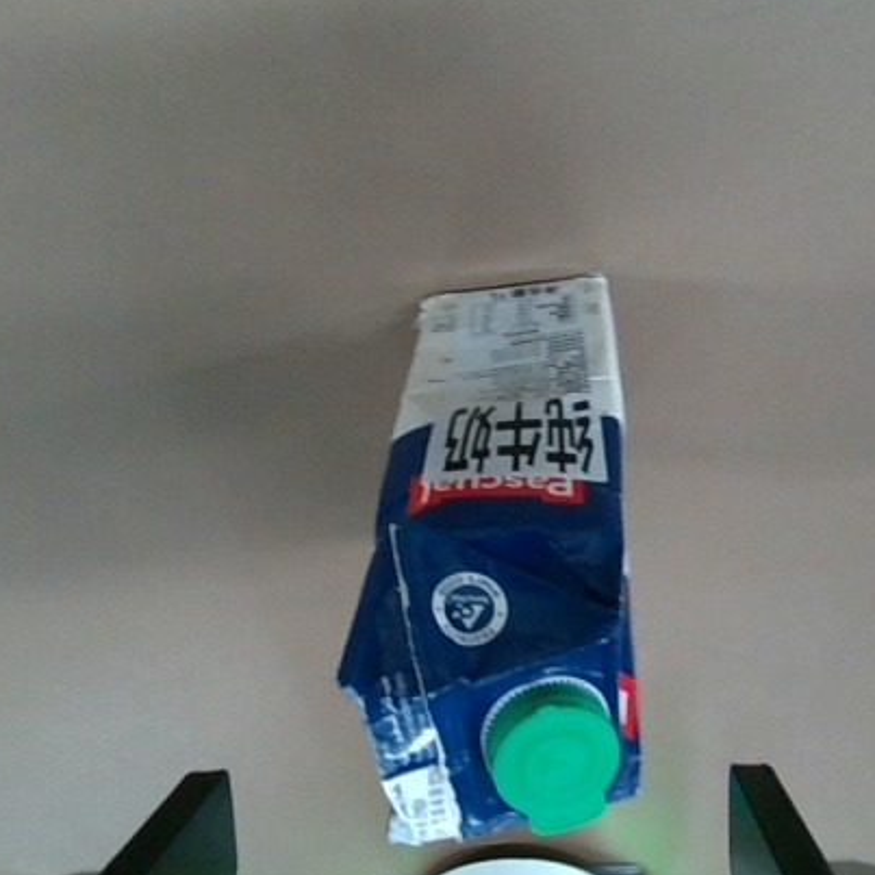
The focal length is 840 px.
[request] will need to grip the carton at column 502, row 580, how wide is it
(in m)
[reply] I'd put it at 0.062 m.
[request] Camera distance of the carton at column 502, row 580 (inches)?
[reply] 7.9 in.
